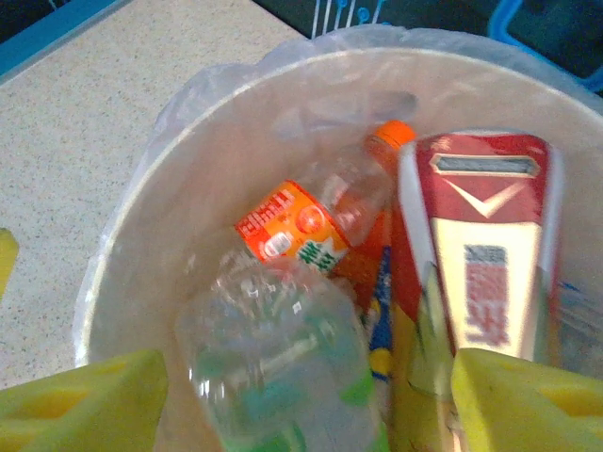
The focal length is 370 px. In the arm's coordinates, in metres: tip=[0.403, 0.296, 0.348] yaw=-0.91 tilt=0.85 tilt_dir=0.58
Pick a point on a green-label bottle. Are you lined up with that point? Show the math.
Green-label bottle: pixel (273, 344)
Going straight down, the gripper lands at: (289, 373)
Gap right in the image ≈ -0.009 m
Gap up in the image ≈ 0.015 m
Image right, in the arm's axes = (cos(yaw), sin(yaw)) = (cos(-0.91), sin(-0.91)) = (0.614, -0.790)
Image up, in the arm's axes = (-sin(yaw), cos(yaw)) = (0.790, 0.614)
Move = gap right × image right + gap up × image up = -0.009 × (0.614, -0.790) + 0.015 × (0.790, 0.614) = (0.006, 0.016) m
Target = tip + move = (0.403, 0.296) + (0.006, 0.016) = (0.409, 0.312) m
Length of the move = √(0.006² + 0.016²) = 0.017 m
Lined up (within 0.02 m)? 0.017 < 0.02, so yes
